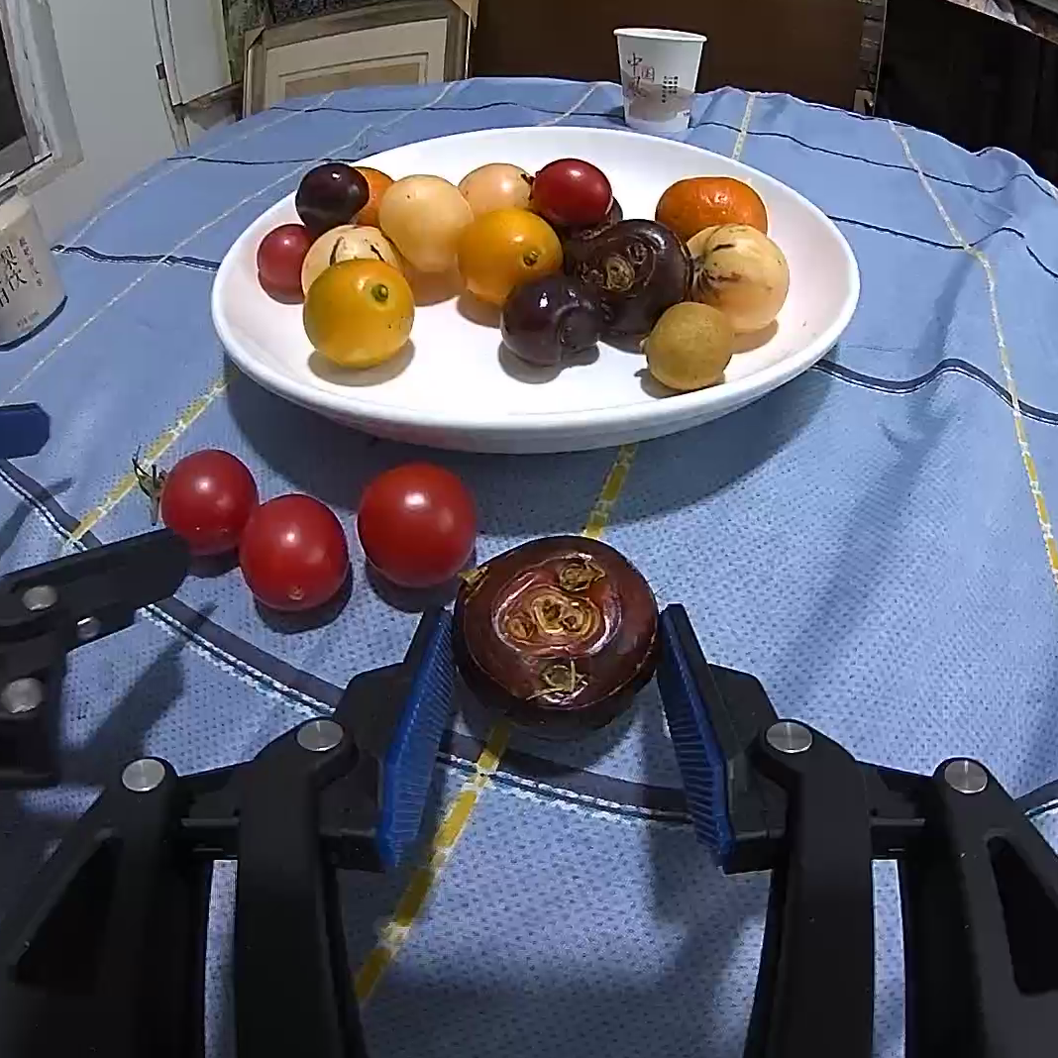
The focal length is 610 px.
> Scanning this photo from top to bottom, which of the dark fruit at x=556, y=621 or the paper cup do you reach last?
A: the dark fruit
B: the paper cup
A: the dark fruit
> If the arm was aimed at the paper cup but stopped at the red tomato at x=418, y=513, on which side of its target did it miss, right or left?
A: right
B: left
B: left
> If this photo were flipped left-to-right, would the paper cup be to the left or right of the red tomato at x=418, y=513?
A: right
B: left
B: left
